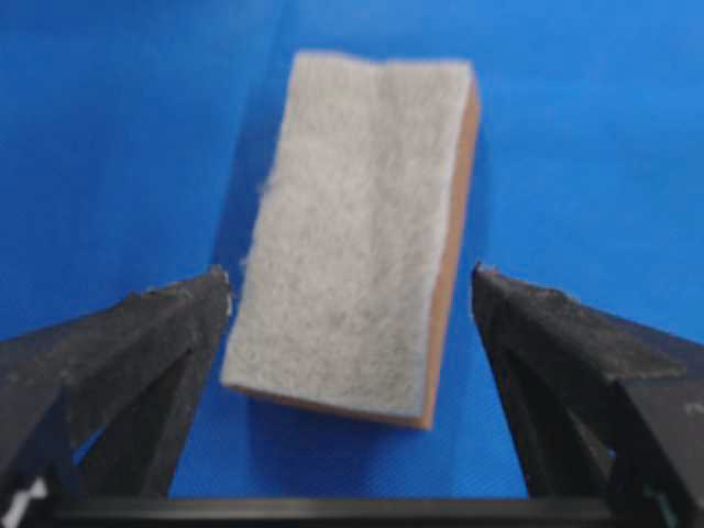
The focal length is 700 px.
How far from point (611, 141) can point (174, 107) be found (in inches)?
5.65

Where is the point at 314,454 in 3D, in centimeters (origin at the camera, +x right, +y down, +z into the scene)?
(-0.7, 5.4, 19.2)

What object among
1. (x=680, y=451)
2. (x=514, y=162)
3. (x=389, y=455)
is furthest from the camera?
(x=514, y=162)

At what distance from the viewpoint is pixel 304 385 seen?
0.17 m

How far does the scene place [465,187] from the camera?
0.679 feet

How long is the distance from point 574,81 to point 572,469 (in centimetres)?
13.9

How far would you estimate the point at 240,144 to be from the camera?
232 mm

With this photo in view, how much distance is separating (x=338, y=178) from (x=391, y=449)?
7.4 centimetres

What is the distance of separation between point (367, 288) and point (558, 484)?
6.7cm

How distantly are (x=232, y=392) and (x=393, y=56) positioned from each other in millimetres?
123

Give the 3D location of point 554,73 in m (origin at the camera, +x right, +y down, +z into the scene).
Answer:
(0.069, -0.060, 0.223)

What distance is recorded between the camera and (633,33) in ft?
0.73

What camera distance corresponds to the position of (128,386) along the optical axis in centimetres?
11.1

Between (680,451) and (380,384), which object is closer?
(680,451)

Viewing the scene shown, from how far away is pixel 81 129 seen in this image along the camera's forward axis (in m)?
0.24

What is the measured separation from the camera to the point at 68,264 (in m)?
0.22

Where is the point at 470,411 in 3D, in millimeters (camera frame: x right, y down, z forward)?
(35, 41, 189)

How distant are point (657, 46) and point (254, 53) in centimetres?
13.3

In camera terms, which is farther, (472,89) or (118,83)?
(118,83)

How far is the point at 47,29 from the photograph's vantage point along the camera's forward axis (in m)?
0.26

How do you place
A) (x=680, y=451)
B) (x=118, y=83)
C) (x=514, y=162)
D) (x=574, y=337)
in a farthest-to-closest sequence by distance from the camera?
1. (x=118, y=83)
2. (x=514, y=162)
3. (x=574, y=337)
4. (x=680, y=451)

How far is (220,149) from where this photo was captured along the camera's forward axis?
0.762 feet

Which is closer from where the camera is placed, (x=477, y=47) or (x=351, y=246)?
(x=351, y=246)
